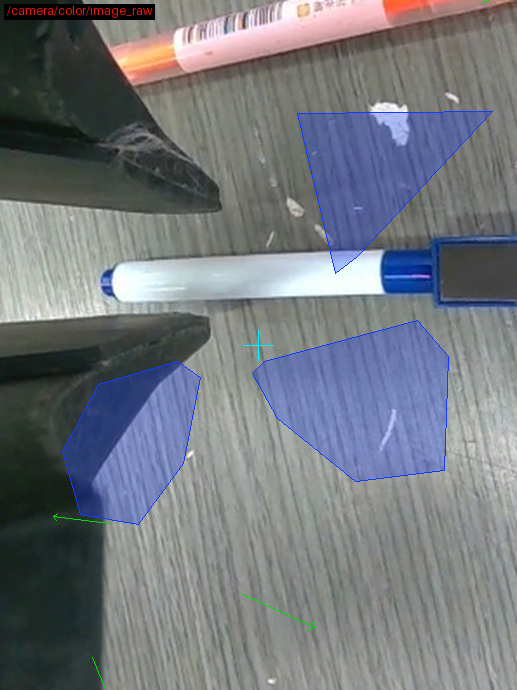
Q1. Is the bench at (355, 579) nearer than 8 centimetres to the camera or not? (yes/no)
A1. No

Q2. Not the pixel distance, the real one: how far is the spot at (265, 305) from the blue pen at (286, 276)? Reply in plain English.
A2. Roughly 1.4 centimetres.

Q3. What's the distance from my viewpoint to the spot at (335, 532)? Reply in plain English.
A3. The camera is 15.7 centimetres from the spot at (335, 532).

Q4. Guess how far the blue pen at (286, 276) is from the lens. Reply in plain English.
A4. It's 14.4 centimetres away.

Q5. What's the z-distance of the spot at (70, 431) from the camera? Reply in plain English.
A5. Roughly 7.5 centimetres.

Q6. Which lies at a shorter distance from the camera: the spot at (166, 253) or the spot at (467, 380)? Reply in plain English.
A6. The spot at (467, 380) is nearer the lens.

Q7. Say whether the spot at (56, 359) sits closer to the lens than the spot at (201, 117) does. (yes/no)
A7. Yes

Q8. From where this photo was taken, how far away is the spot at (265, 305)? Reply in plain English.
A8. About 15.6 centimetres.

